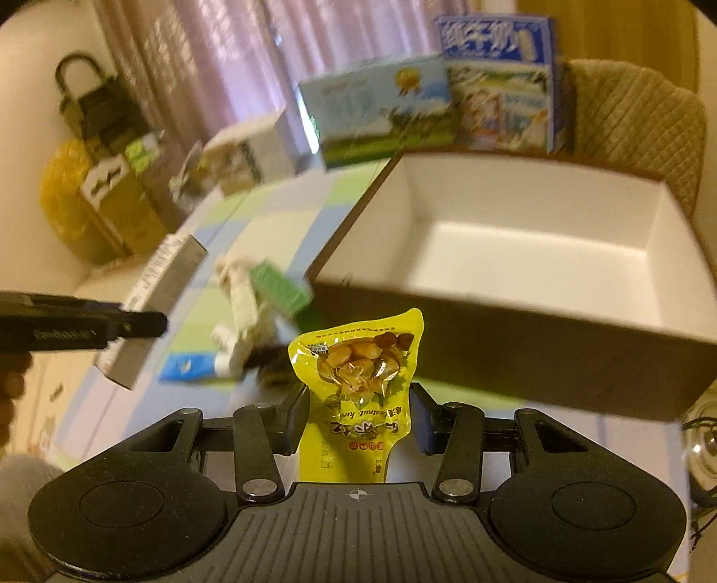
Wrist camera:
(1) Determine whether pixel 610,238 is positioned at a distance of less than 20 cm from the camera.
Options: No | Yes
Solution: No
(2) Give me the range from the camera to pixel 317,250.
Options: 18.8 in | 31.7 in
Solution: 18.8 in
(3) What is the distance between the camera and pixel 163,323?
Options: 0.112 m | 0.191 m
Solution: 0.191 m
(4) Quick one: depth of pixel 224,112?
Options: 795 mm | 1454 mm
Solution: 1454 mm
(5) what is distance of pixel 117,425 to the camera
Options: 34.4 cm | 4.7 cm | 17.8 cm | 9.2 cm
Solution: 34.4 cm
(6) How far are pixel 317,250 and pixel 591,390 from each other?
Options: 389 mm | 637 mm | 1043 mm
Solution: 389 mm
